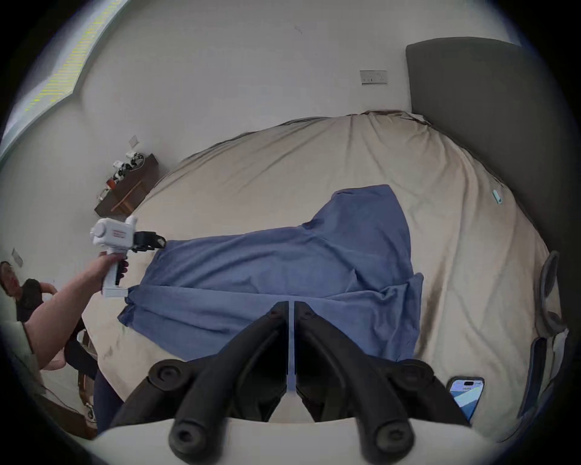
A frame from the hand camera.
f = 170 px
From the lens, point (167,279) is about 0.35 meters away.
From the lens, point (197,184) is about 0.72 meters away.
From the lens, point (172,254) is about 0.41 meters away.
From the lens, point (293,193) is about 0.45 meters away.
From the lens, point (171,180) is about 0.96 meters away.
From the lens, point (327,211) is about 0.36 meters away.
